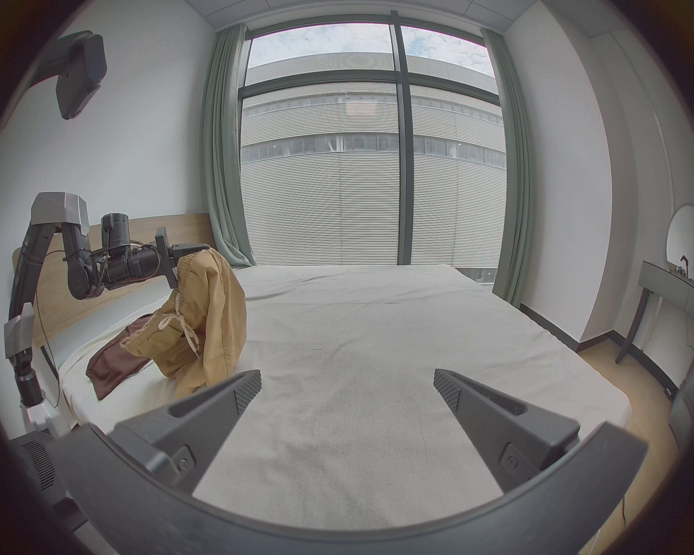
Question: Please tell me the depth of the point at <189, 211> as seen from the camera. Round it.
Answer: ~1.1 m

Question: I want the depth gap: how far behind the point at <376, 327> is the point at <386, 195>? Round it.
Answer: ~0.8 m

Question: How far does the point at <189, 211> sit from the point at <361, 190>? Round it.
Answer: ~1.4 m

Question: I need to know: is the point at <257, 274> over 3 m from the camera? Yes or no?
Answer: no

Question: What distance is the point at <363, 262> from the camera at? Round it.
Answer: ~1.6 m

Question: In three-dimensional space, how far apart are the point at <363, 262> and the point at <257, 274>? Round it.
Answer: ~0.8 m

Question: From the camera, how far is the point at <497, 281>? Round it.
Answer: ~1.4 m

